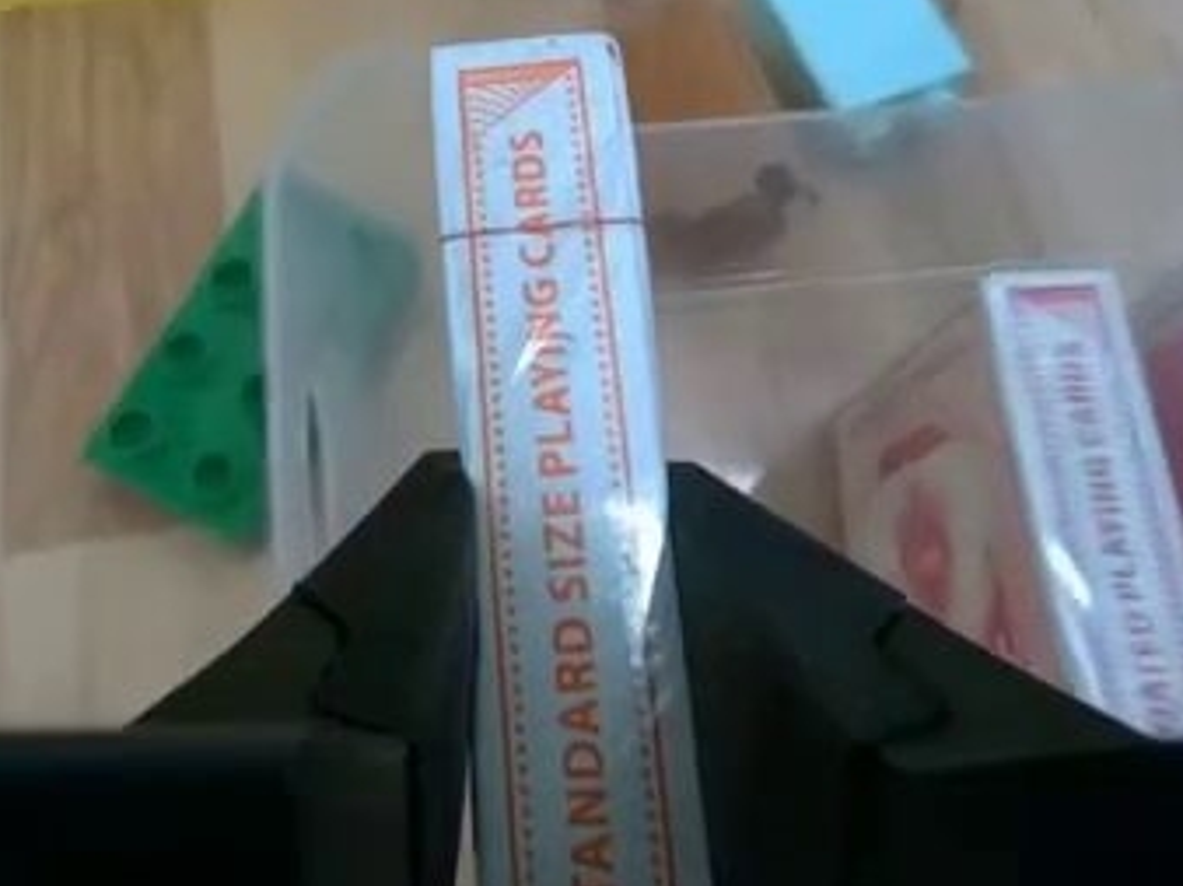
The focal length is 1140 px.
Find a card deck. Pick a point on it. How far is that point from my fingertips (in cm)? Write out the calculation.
Where the fingertips would meet: pixel (569, 501), depth ≈ 10.9 cm
Card deck: pixel (540, 446), depth ≈ 9.5 cm
Ahead = object depth − fingertip depth = 9.5 − 10.9 = -1.4 cm
Right of the fingertips ≈ -0.4 cm
Down from the fingertips ≈ -0.7 cm
Total distance = √(ahead² + right² + down²) = √((-1.4)² + (-0.4)² + (-0.7)²) = 1.6 cm
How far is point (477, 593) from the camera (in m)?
0.090
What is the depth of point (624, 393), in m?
0.097
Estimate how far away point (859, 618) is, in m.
0.072
